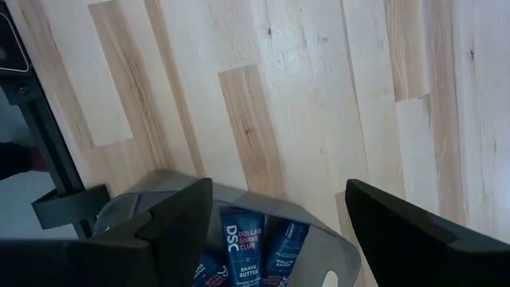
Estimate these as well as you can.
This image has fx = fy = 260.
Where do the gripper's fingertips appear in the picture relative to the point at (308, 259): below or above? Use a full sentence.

The gripper's fingertips appear above the point at (308, 259) in the picture.

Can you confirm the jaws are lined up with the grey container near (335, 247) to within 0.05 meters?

No

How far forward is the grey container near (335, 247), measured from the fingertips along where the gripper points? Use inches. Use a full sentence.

The forward offset of the grey container near (335, 247) from the gripper's fingertips along the gripper's axis is 3.2 inches.

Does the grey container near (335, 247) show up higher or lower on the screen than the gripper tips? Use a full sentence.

In the picture, the grey container near (335, 247) appears lower than the gripper tips.

